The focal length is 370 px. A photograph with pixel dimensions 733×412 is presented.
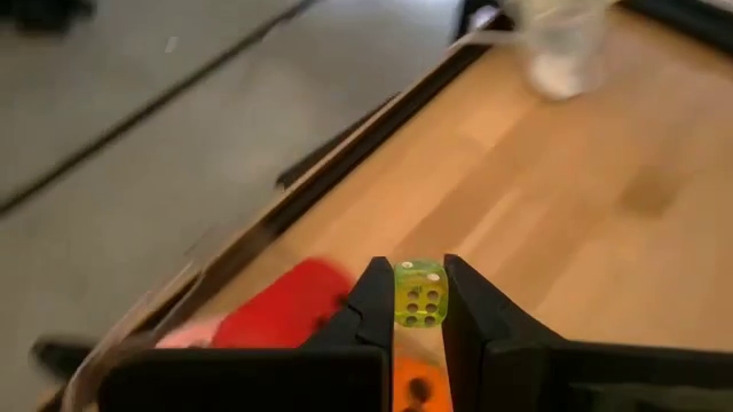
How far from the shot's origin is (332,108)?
63.16 inches

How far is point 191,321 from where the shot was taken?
38.0cm

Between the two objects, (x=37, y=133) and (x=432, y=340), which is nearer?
(x=432, y=340)

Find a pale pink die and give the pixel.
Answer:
(189,335)

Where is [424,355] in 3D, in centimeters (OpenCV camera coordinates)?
(5.3, 14.0, 35.6)

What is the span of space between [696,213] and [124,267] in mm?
1549

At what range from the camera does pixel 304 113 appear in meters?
1.598

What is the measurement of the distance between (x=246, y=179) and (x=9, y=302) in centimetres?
91.8

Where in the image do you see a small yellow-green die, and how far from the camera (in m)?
(418, 294), 0.092 m

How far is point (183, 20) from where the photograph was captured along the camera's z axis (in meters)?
1.891

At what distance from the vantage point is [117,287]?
1275 mm

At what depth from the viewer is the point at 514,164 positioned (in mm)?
458

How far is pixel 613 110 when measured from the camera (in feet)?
1.618

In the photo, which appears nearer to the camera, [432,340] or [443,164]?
[432,340]

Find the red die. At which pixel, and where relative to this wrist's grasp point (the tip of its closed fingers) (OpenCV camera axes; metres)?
[286, 315], offset (-0.069, 0.056, 0.155)

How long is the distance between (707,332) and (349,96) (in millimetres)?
1474

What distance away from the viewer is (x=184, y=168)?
1.490 meters

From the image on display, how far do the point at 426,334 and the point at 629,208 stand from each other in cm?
28.3

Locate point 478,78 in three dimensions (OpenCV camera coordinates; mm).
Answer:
(154, -187, 524)

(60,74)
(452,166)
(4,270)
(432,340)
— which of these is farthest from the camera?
(60,74)
